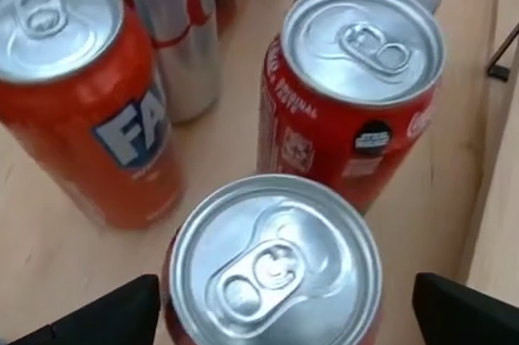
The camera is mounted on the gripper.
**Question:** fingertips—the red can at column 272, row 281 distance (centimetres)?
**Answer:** Roughly 1.0cm.

